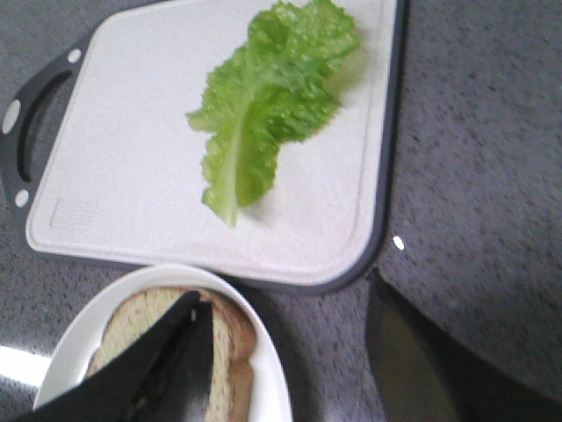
> The thick bread slice is the target. Which way does the lettuce have to move in the image to reach it, right or left?
Left.
> If the thick bread slice is your reference, is the lettuce up or down in this image?
Up.
